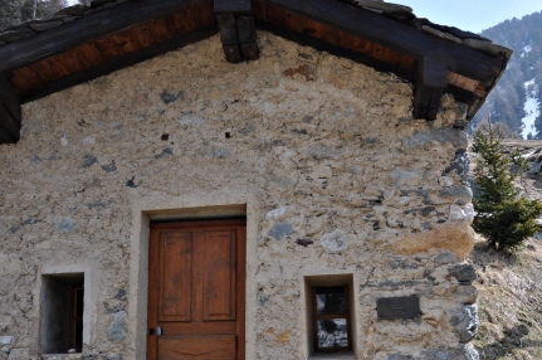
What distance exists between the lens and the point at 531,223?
8820mm

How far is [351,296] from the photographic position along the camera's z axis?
471cm

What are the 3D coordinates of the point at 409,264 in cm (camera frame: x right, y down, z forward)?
(108, 66, 445)

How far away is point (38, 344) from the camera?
477 cm

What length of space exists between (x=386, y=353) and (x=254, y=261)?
125 cm

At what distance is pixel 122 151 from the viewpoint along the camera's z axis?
5.16 metres

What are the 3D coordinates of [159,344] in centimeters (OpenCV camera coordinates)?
(-92, 136, 480)

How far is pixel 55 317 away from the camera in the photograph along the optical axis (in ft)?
16.8

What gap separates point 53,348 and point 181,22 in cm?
301

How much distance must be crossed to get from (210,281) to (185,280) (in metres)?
0.22

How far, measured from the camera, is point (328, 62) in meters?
5.08

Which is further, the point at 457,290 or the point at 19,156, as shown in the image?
the point at 19,156

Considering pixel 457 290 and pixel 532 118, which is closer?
pixel 457 290

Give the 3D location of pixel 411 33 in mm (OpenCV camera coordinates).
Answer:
(1093, -1130, 4539)

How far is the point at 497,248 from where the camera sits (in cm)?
902

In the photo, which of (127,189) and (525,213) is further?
(525,213)

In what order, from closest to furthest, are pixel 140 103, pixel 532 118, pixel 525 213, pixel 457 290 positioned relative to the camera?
pixel 457 290 → pixel 140 103 → pixel 525 213 → pixel 532 118

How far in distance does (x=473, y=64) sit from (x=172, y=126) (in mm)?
2530

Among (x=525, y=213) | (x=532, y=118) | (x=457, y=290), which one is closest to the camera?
(x=457, y=290)

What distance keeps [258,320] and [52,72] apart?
2.88 meters

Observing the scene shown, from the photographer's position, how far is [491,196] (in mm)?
9317

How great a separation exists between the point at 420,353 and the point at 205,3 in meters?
3.29

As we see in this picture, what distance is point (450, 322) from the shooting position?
14.0 feet
